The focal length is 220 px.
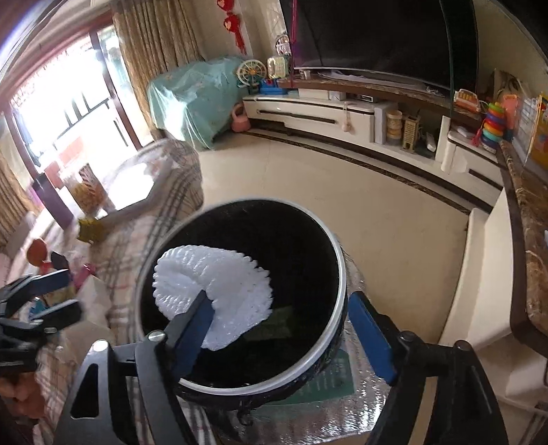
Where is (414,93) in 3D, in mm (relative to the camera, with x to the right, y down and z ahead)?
(678, -651, 746)

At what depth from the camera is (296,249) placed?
0.246m

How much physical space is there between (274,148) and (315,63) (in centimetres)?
69.7

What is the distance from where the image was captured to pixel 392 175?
100.4cm

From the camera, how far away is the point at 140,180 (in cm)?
37.8

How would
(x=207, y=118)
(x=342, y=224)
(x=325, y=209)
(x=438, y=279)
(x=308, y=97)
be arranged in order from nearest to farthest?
1. (x=438, y=279)
2. (x=342, y=224)
3. (x=325, y=209)
4. (x=308, y=97)
5. (x=207, y=118)

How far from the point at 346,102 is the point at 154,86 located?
1891mm

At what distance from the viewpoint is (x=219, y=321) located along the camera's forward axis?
10.7 cm

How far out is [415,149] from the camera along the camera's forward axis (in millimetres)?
940

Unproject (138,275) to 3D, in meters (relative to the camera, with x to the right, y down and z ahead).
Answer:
(-0.160, 0.060, 0.212)

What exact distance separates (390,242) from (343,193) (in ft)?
1.144

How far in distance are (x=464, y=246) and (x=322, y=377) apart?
0.807 meters

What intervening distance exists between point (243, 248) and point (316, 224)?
0.112 metres

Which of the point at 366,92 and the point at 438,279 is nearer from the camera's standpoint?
the point at 438,279

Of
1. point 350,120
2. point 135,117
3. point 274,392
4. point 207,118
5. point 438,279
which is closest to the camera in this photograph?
point 274,392

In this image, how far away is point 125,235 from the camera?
0.935 feet

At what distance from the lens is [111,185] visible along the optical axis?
19.25 inches

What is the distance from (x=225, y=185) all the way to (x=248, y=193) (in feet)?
0.669

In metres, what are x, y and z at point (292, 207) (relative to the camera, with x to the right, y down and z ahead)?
(0.018, -0.015, 0.217)

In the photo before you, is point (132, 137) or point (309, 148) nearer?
point (309, 148)

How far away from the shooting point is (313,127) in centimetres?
131.4

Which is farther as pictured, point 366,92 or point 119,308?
point 366,92

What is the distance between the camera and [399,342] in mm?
63
